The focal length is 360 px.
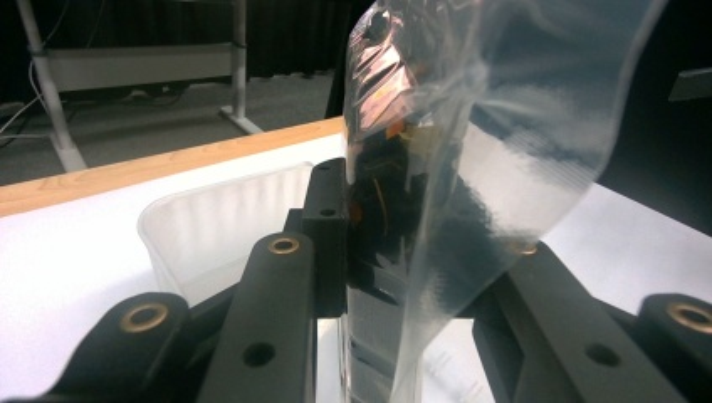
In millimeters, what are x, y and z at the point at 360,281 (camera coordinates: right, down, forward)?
(1, 19, 88)

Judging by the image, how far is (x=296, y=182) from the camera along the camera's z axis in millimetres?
258

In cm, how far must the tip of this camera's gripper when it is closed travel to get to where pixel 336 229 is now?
3.2

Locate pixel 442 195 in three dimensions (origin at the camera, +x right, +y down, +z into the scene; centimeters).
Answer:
(1.6, -0.1, 6.8)

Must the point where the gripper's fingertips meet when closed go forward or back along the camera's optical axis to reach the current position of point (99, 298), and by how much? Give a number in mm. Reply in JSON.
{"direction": "forward", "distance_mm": 133}

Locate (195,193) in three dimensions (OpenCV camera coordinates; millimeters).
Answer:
(-90, -4, 205)

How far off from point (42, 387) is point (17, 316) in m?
0.06

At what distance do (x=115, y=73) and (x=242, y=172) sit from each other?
142.9 cm

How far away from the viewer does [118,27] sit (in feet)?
5.30

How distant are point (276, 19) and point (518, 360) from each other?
2511 millimetres

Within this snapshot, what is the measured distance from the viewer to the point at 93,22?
154.5 centimetres

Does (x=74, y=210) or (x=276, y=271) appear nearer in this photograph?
(x=276, y=271)

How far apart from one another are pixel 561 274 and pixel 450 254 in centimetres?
2.1

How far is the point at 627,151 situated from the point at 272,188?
1.830 ft

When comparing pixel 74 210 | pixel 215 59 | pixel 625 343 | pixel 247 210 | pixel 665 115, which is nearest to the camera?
pixel 625 343

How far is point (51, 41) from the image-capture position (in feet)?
4.90

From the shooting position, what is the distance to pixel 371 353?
93 millimetres

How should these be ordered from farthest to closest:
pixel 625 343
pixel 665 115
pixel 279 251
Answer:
pixel 665 115, pixel 279 251, pixel 625 343

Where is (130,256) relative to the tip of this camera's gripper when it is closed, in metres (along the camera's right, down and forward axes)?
(-0.184, 0.036, 0.166)

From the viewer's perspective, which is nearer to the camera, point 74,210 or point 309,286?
point 309,286

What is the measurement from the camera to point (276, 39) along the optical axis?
231.3 cm

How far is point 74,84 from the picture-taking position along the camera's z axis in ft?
4.54

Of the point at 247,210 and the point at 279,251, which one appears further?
the point at 247,210

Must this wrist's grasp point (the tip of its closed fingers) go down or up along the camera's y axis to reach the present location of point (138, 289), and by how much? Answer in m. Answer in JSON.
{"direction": "down", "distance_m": 0.057}

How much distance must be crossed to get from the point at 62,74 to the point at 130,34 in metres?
0.44

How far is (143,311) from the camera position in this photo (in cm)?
6.2

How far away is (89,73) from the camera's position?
1393 millimetres
